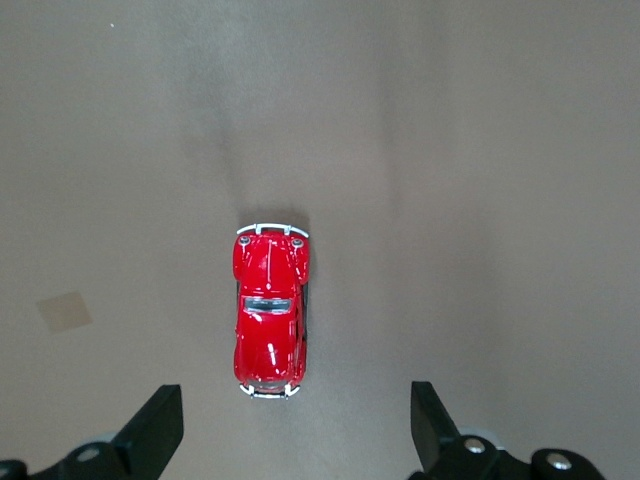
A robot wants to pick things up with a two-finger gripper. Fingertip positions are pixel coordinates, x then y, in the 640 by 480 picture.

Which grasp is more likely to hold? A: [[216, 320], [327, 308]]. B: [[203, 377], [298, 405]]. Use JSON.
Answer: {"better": "A", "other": "slips"}

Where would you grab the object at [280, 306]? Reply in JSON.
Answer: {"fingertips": [[224, 310], [321, 311]]}

